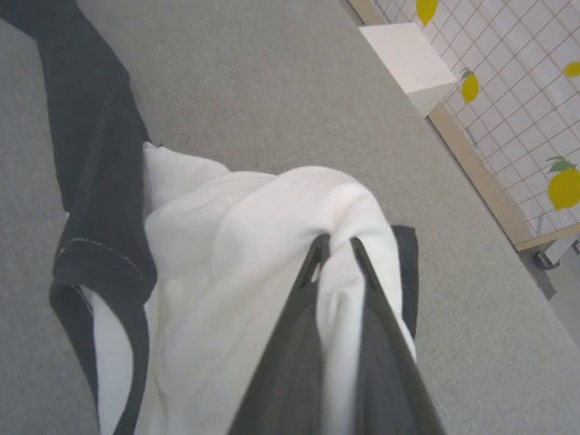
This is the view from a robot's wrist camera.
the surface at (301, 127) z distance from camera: 29.4cm
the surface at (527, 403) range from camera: 24.6cm
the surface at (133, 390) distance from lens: 17.8cm
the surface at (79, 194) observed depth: 20.2cm
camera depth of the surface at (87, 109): 24.1cm
